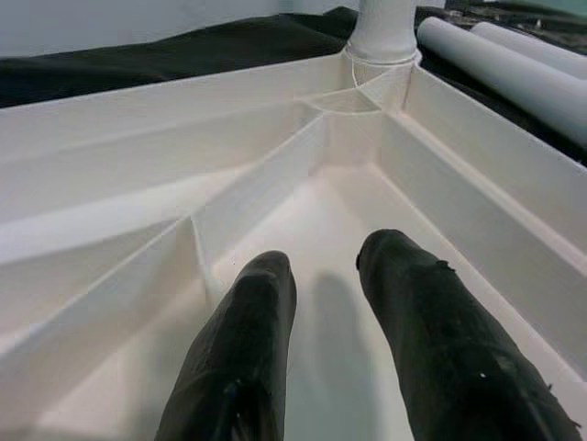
Could you figure out which of point 369,213 and point 142,261 is farther away?
Point 369,213.
distance from point 322,118 to point 471,311?
About 0.148m.
distance from camera to point 322,118?
About 0.193m.
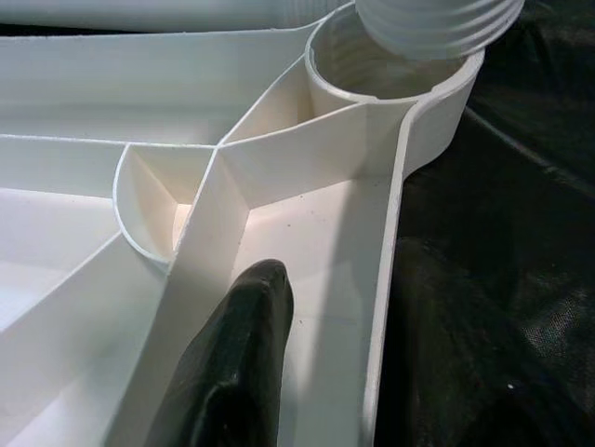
distance from point 214,236 to point 275,137?
About 0.039m.
distance from camera to point 367,191?
About 0.135m.
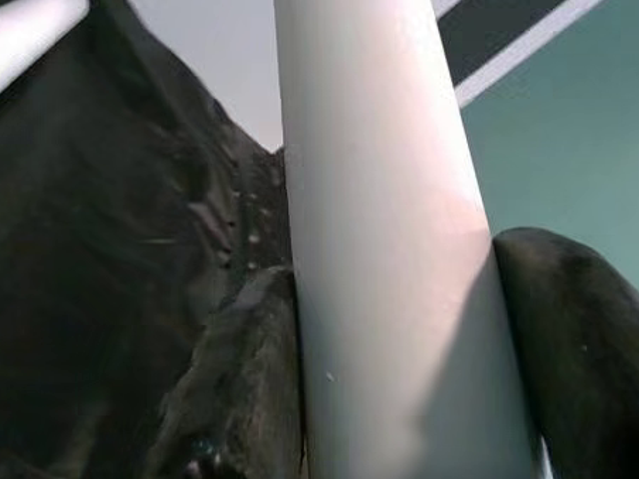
distance from point 446,257 to point 279,458?
About 0.035m.
distance from camera to point 399,228?
About 0.085m.
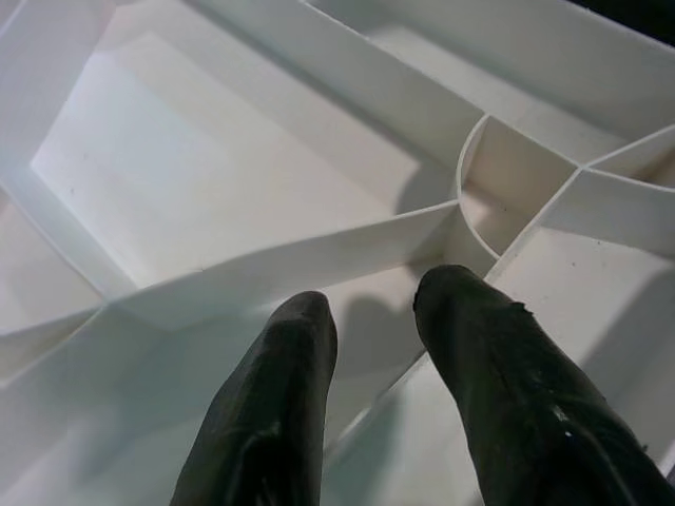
distance from point 316,482 to point 373,167?
About 0.139m.
distance from camera to point 316,482?
About 0.068m.
